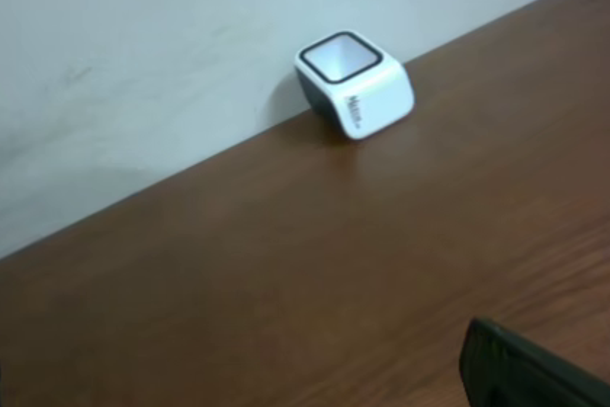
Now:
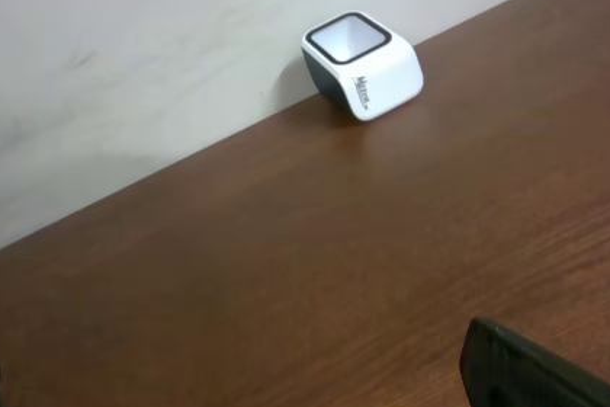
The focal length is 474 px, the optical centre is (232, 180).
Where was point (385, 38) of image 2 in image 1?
[377, 58]
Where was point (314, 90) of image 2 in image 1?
[307, 106]
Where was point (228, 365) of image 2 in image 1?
[223, 387]
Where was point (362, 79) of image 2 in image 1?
[354, 98]
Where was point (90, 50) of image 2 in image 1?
[85, 65]
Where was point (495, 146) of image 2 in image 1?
[484, 168]
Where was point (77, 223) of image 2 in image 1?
[71, 237]
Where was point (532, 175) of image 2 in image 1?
[519, 199]
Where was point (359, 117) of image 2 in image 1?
[351, 135]
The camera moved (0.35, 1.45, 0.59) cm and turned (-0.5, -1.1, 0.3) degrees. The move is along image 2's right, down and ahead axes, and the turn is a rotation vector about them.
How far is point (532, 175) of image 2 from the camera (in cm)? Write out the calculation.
Same point in image 1: (519, 199)
Lens distortion: small
Corrected for the turn = (519, 199) rotated by (0.5, 1.1, -0.3) degrees = (532, 194)
Disparity in y = 194 - 175 = 19 px
Pixels from centre = 194 - 180 = 14 px
Depth = (focal length × move down - pixels from centre × move ahead) / disparity = (474 × 1.45 - 14 × 0.59) / 19 = (687.3 - 8.26) / 19 = 679.04 / 19 = 35.7 cm
